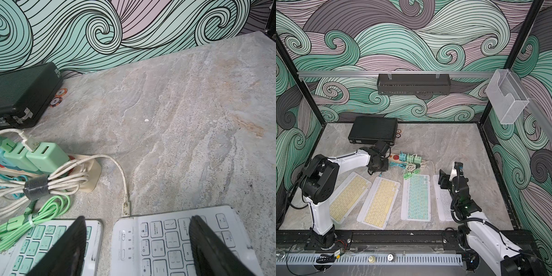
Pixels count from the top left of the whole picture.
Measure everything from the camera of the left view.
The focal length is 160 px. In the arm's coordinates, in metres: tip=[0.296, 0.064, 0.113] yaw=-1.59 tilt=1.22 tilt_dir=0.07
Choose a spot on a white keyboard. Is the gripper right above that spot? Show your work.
White keyboard: at (172, 245)
Where the gripper would land: (157, 255)
Gap right in the picture ≈ 0.018 m
Gap up in the picture ≈ 0.007 m
Picture right, in the arm's axes = (cos(yaw), sin(yaw)) = (cos(-1.59), sin(-1.59)) = (-0.019, -1.000)
Picture up, in the arm's axes = (-sin(yaw), cos(yaw)) = (1.000, -0.019)
Move = gap right × picture right + gap up × picture up = 0.018 × (-0.019, -1.000) + 0.007 × (1.000, -0.019) = (0.007, -0.018) m
Goal = tip + move = (0.296, 0.064) + (0.007, -0.018) = (0.303, 0.046) m
Distance to move = √(0.007² + (-0.018)²) = 0.019 m
Lined up (within 0.02 m)? 0.019 < 0.02, so yes
